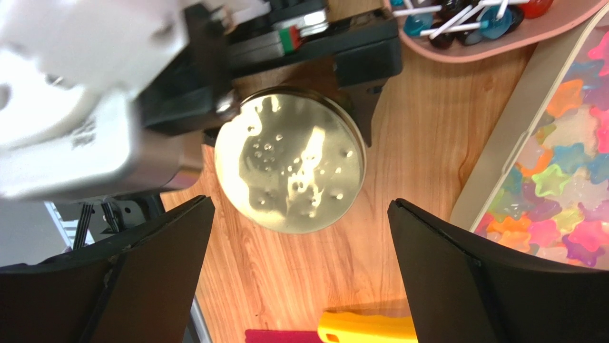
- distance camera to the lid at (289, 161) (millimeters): 161
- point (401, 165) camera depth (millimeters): 221
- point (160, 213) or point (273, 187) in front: point (273, 187)
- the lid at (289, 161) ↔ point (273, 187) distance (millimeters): 18
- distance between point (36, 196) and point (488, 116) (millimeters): 225
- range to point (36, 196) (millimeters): 66
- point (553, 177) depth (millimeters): 192
